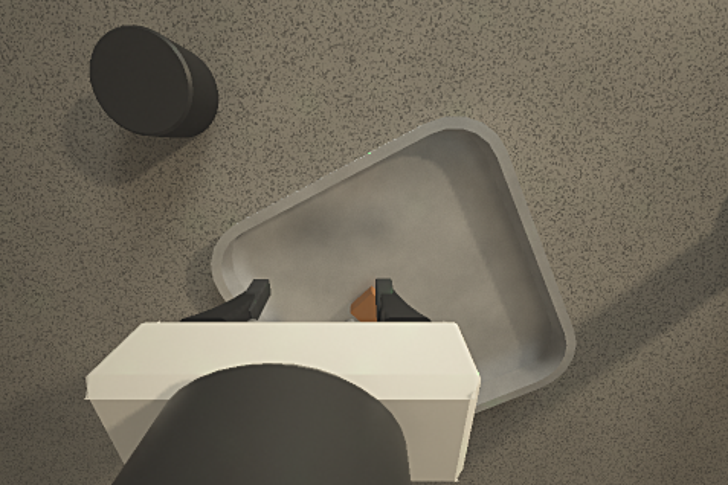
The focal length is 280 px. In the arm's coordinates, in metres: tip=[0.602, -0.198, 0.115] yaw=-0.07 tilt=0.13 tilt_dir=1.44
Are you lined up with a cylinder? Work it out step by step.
Cylinder: pixel (153, 84)
Spot straight below the gripper: (331, 254)
Error right in the picture ≈ -0.083 m
Error up in the picture ≈ 0.102 m
Picture right, in the arm's axes = (cos(yaw), sin(yaw)) = (cos(-0.07), sin(-0.07)) = (0.998, -0.070)
Picture up, in the arm's axes = (-sin(yaw), cos(yaw)) = (0.070, 0.998)
Move = error right × picture right + error up × picture up = -0.083 × (0.998, -0.070) + 0.102 × (0.070, 0.998) = (-0.076, 0.108) m
New position = tip + move = (0.602, -0.198) + (-0.076, 0.108) = (0.526, -0.090) m
Length of the move = √((-0.076)² + 0.108²) = 0.132 m
Lined up (within 0.02 m)? 0.132 ≥ 0.02, so no
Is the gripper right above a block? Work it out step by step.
Block: pixel (365, 307)
Spot straight below the gripper: (331, 254)
Error right in the picture ≈ 0.023 m
Error up in the picture ≈ -0.034 m
Picture right, in the arm's axes = (cos(yaw), sin(yaw)) = (cos(-0.07), sin(-0.07)) = (0.998, -0.070)
Picture up, in the arm's axes = (-sin(yaw), cos(yaw)) = (0.070, 0.998)
Move = error right × picture right + error up × picture up = 0.023 × (0.998, -0.070) + (-0.034) × (0.070, 0.998) = (0.021, -0.036) m
New position = tip + move = (0.602, -0.198) + (0.021, -0.036) = (0.623, -0.234) m
Length of the move = √(0.021² + (-0.036)²) = 0.042 m
Lined up (within 0.02 m)? 0.042 ≥ 0.02, so no
